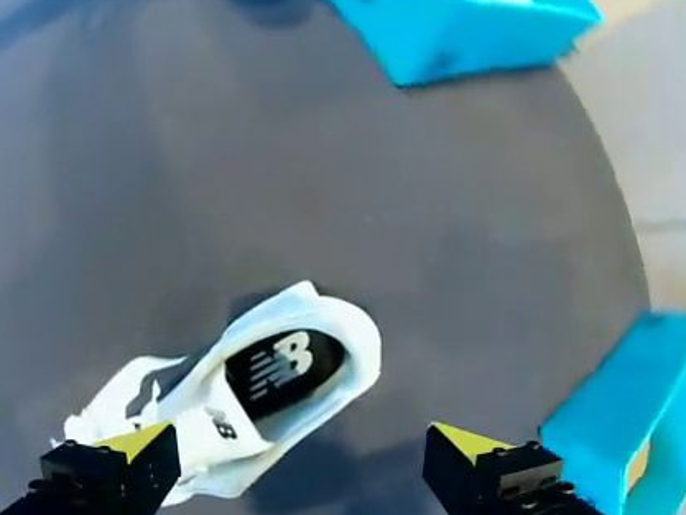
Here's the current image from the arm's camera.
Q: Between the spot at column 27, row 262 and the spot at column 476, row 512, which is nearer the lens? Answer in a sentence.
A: The spot at column 476, row 512 is closest.
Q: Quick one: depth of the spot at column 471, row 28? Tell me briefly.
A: Estimated at 24.3 cm.
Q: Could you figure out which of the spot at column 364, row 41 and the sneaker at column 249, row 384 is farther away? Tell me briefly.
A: Looks like the spot at column 364, row 41.
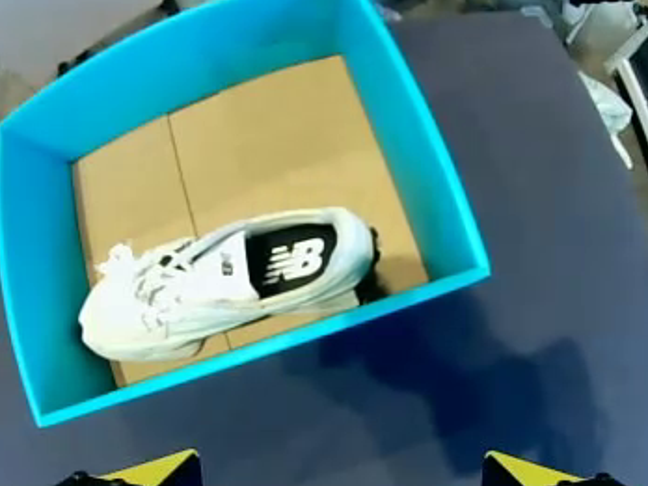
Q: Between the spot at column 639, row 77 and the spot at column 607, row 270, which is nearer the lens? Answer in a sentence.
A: The spot at column 607, row 270 is closest.
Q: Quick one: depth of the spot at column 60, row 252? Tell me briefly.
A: Estimated at 35.4 cm.
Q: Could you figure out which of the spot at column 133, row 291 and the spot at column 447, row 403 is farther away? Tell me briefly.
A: Looks like the spot at column 447, row 403.
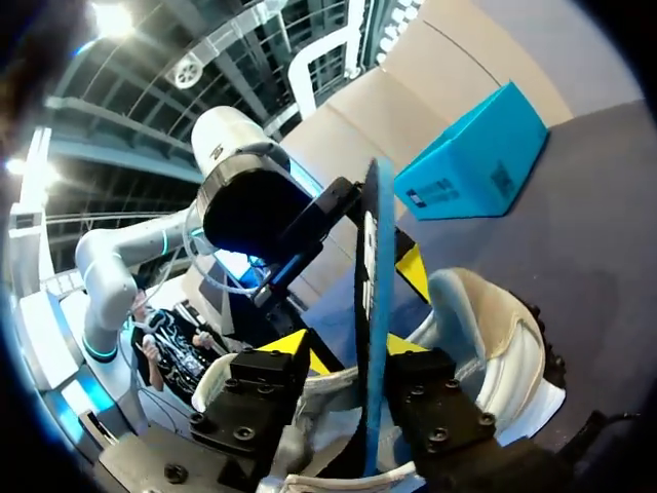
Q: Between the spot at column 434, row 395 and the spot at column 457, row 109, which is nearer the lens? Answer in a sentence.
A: The spot at column 434, row 395 is closest.
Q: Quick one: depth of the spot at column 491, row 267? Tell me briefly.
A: Estimated at 22.3 cm.
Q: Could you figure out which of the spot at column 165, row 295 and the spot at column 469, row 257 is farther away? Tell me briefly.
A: Looks like the spot at column 165, row 295.
